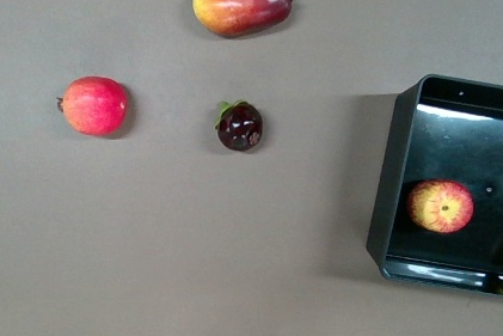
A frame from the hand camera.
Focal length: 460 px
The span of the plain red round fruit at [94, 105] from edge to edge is 0.088 metres.
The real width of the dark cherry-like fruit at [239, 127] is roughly 0.057 metres.
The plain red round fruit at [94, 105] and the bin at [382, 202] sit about 0.380 metres from each other.
